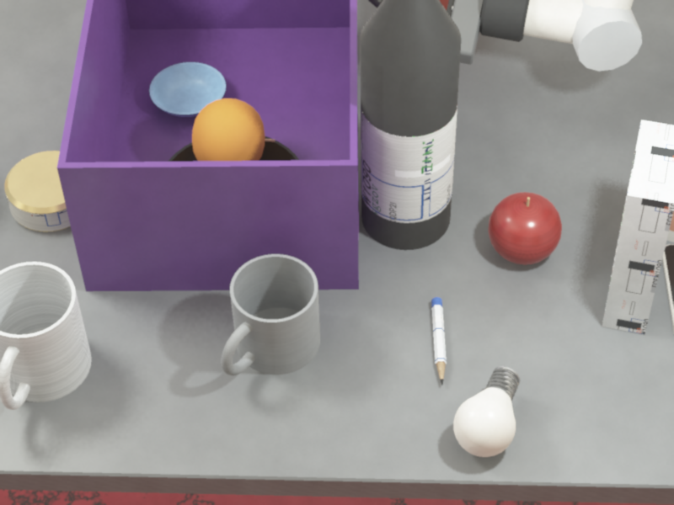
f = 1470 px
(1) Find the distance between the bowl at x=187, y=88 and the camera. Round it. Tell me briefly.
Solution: 1.6 m or so.
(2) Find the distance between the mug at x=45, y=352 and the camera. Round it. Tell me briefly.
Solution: Estimated at 1.3 m.
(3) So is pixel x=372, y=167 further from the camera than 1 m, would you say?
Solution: yep
